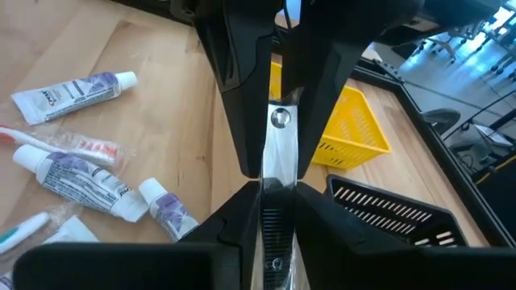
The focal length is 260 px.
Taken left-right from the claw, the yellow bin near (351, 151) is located ten centimetres right.
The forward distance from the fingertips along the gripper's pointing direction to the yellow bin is eighteen centimetres.
